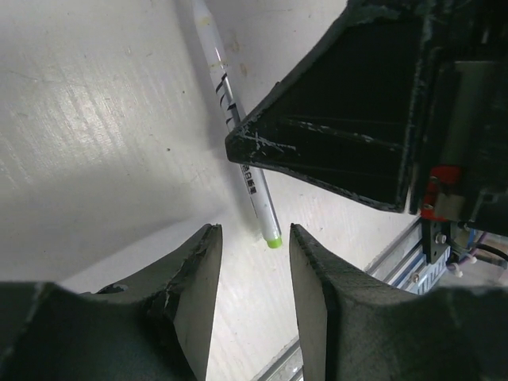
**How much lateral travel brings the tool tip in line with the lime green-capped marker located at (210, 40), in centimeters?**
2.1 to the left

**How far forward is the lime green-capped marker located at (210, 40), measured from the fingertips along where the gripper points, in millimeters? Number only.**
60

